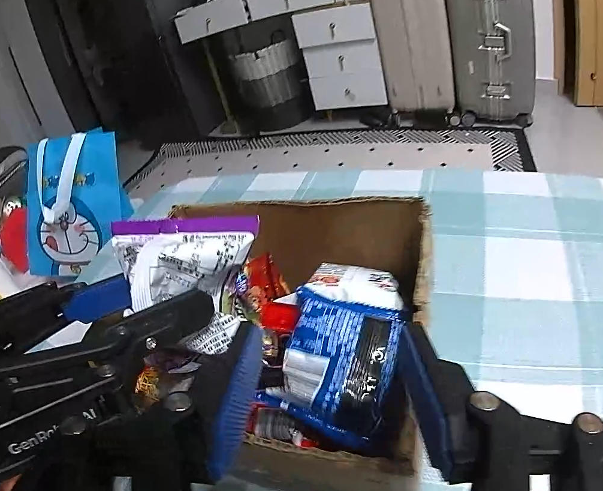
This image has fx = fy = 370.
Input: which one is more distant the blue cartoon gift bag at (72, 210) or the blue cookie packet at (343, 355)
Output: Of the blue cartoon gift bag at (72, 210) and the blue cookie packet at (343, 355), the more distant from the viewpoint is the blue cartoon gift bag.
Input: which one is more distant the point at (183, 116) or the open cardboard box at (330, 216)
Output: Of the point at (183, 116) and the open cardboard box at (330, 216), the more distant from the viewpoint is the point at (183, 116).
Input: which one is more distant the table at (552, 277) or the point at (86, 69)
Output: Of the table at (552, 277) and the point at (86, 69), the more distant from the viewpoint is the point at (86, 69).
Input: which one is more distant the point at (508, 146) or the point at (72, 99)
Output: Of the point at (508, 146) and the point at (72, 99), the more distant from the viewpoint is the point at (72, 99).
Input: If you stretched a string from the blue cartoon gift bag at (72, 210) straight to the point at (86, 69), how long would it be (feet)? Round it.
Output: As the crow flies, the blue cartoon gift bag at (72, 210) to the point at (86, 69) is 8 feet.
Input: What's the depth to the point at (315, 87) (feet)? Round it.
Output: The point at (315, 87) is at a depth of 6 feet.
